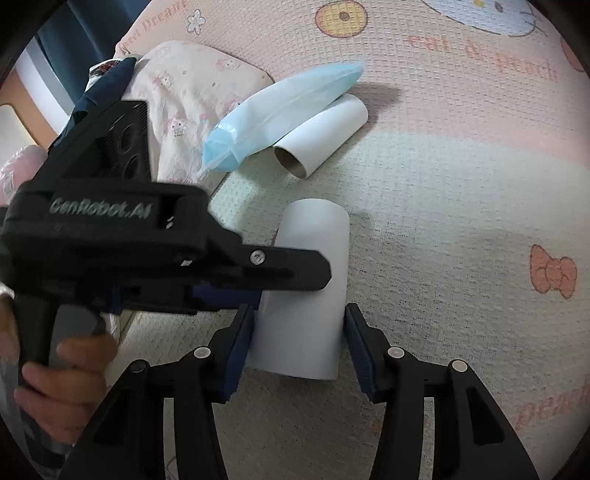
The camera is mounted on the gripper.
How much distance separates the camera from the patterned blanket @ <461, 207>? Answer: Roughly 0.132 m.
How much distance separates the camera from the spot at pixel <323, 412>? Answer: Roughly 0.100 m.
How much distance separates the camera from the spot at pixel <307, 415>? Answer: Roughly 0.102 m.
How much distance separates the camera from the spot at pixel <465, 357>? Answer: Roughly 0.085 m.
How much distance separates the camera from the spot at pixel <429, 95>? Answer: Roughly 0.179 m.
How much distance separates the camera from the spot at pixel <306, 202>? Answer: Roughly 0.134 m.
